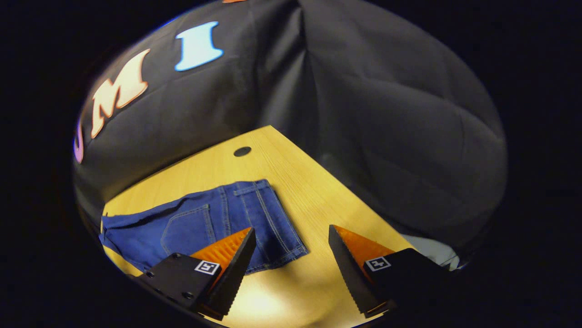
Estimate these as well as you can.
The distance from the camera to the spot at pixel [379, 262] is 6.1 cm.
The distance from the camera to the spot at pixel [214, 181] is 37.1 cm.
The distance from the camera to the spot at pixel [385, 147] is 46.3 cm.
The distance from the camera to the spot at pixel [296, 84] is 61.6 cm.
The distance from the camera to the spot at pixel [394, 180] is 47.2 cm.
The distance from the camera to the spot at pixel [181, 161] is 48.7 cm.
